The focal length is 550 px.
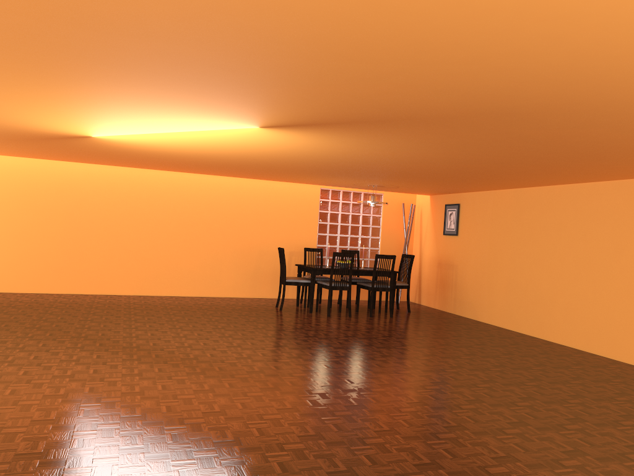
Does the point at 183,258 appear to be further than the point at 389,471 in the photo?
Yes

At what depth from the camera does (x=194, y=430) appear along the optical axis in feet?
9.00

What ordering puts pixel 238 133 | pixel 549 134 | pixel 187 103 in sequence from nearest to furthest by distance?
pixel 187 103
pixel 549 134
pixel 238 133

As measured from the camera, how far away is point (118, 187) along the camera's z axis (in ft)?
24.5

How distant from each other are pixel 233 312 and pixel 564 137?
4358 millimetres

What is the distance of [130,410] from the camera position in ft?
9.75

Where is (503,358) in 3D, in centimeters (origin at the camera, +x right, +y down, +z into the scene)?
(168, 109, 495)

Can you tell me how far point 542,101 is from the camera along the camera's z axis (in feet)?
8.55

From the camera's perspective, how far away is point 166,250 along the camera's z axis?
7.71 metres

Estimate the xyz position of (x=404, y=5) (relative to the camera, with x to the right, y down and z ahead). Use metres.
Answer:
(0.26, -0.69, 1.63)

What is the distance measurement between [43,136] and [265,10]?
12.4 ft

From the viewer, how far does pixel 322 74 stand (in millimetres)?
2388

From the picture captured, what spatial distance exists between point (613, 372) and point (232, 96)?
3.95 metres

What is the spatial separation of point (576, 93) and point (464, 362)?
110 inches

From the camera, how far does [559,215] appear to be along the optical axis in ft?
19.6

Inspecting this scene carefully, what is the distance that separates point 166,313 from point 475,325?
3721mm

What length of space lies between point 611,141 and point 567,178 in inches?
81.7

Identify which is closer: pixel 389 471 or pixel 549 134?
pixel 389 471

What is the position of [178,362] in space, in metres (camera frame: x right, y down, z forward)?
(-1.03, 0.92, 4.08)

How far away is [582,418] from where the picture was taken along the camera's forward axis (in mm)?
3337

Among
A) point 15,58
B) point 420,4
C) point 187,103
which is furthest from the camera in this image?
point 187,103

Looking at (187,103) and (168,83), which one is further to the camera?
(187,103)

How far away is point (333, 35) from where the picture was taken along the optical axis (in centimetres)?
192
